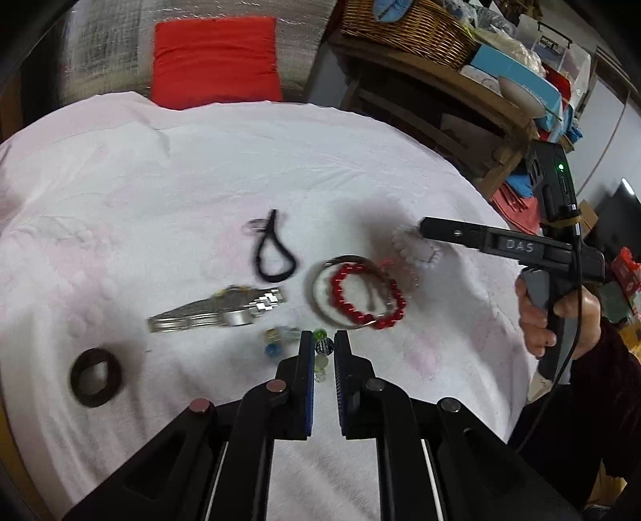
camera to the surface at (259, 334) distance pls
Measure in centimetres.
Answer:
16.4 centimetres or so.
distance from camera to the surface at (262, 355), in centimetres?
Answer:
15.6 centimetres or so.
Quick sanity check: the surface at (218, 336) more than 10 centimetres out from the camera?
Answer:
Yes.
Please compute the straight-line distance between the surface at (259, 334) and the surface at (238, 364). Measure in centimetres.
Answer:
Best guess: 2.6 centimetres.
